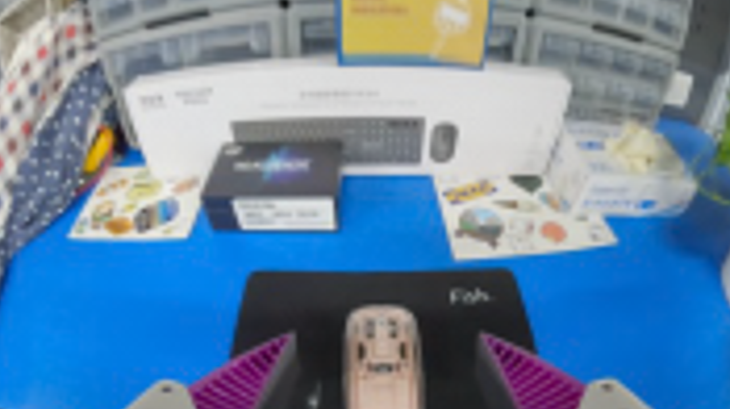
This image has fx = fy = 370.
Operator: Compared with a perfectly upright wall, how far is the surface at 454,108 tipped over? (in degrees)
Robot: 1 deg
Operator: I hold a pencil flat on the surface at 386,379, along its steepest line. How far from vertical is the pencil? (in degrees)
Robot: 86 deg
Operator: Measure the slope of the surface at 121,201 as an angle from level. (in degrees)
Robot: 1 deg
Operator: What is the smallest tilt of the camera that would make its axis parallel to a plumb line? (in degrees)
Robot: 47 deg
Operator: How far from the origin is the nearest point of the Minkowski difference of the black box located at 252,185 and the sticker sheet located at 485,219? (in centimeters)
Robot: 12cm
